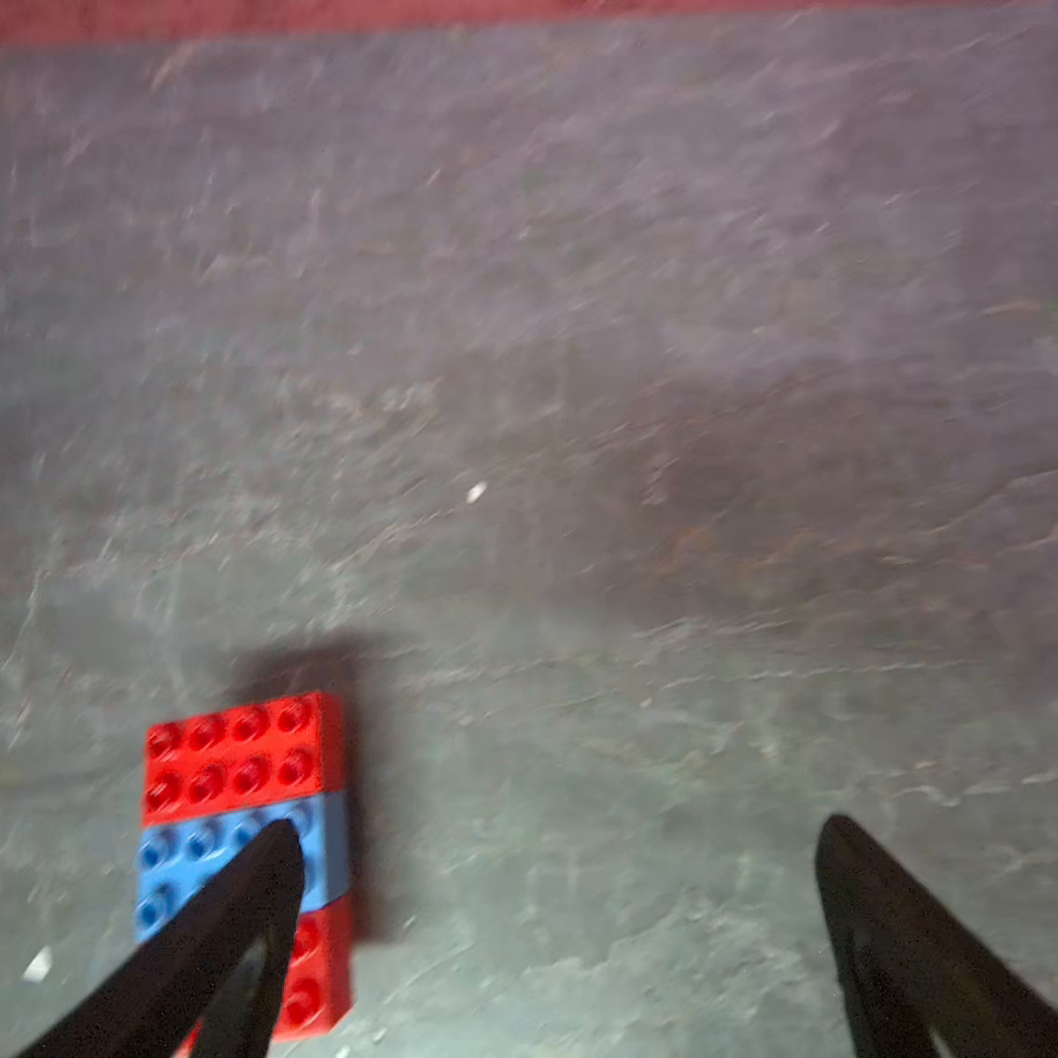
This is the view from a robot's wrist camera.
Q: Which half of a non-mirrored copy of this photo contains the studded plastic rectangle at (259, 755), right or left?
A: left
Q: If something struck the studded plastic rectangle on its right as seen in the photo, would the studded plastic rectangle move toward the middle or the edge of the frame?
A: the edge
